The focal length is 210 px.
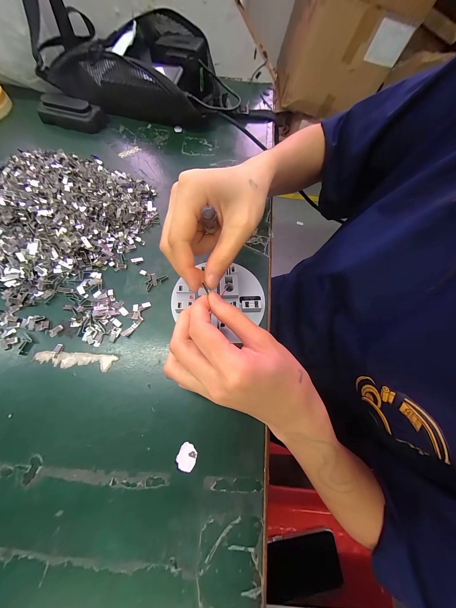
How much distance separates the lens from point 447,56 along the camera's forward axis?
3.222 feet

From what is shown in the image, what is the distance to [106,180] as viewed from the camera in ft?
0.97

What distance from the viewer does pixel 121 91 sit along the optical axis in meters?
0.35

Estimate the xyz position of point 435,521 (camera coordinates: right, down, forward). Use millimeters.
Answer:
(155, 162, 157)

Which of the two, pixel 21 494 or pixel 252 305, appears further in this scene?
pixel 21 494

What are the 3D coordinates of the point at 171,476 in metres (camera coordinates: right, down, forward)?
(-0.049, 0.151, 0.184)

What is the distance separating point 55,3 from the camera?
0.34 meters

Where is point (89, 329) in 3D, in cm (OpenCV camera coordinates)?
(-14.9, 2.8, 22.7)

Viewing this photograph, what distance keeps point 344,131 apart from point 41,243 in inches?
15.27

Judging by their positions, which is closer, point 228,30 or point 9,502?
point 228,30

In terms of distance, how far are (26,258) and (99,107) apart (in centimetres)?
30.0

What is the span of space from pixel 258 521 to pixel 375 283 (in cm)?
23.1

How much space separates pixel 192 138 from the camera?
1.191 feet

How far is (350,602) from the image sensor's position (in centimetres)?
30.0

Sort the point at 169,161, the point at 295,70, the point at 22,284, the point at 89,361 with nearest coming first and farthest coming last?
the point at 89,361 → the point at 22,284 → the point at 169,161 → the point at 295,70

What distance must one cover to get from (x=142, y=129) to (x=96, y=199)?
0.19 meters

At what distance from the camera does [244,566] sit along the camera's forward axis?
164mm

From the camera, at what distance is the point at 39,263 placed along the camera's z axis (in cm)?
24.7

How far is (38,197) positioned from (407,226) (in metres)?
0.41

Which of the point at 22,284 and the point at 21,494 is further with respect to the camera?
the point at 21,494

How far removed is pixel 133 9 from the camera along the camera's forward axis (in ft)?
1.22

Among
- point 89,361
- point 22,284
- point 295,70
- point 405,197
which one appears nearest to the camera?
point 405,197

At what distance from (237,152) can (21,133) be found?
39.1cm
